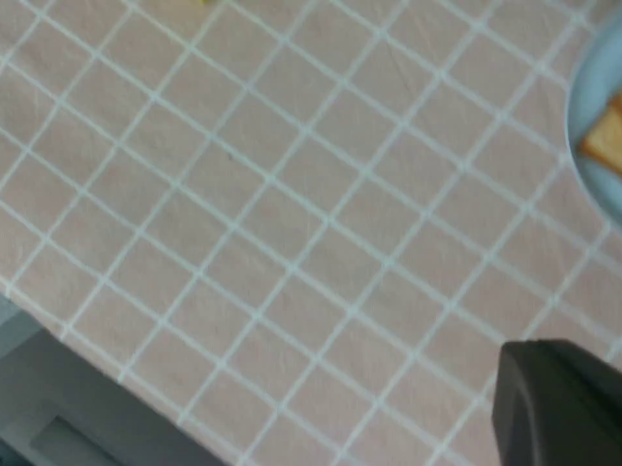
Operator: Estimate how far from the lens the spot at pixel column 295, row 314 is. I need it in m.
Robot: 0.381 m.
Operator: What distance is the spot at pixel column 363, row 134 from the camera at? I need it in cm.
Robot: 38.4 cm.
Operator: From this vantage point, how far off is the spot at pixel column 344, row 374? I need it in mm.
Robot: 377 mm.
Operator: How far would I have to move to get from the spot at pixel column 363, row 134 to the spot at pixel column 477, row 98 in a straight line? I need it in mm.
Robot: 77 mm.
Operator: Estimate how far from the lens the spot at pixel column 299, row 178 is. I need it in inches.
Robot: 15.1 in.
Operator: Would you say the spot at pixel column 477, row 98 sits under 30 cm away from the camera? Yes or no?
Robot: No.
